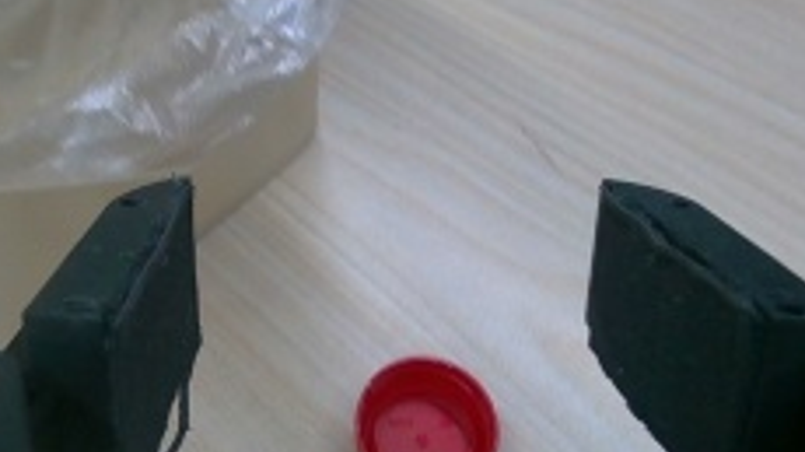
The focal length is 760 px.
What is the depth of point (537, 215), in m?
0.22
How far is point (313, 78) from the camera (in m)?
0.23
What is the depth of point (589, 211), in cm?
22.3
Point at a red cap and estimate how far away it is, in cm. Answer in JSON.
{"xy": [425, 418], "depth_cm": 18.3}
